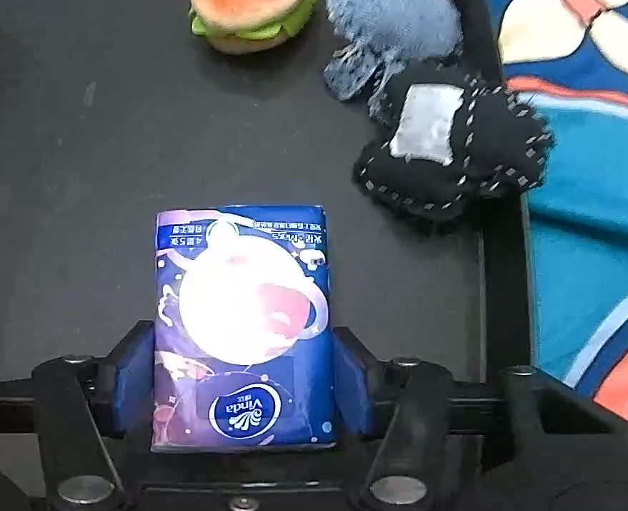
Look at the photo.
What's the spatial distance between the spot at pixel (106, 94) and the spot at pixel (295, 66)? (Unit: inches) Leave out the unit.
2.9

Kindly provide the distance between the spot at pixel (319, 31) and the spot at pixel (101, 5). (Unit: inches) Leave out the unit.
3.8

Give an estimate of the distance between the spot at pixel (46, 243) and the spot at pixel (112, 186). (Unit: inches) Leave out the unit.
1.2

Distance of the spot at pixel (319, 31) from camera < 6 inches? Write 1 for yes and 0 for no.
0

What's the z-distance of the spot at pixel (555, 228) from the camera? (Unit: inches) Leave out the unit.
6.9

Distance of the spot at pixel (112, 186) from camera < 10 inches? Write 1 for yes and 0 for no.
1

Camera distance of the spot at pixel (101, 5)? (Unit: inches) Leave out the unit.
7.9

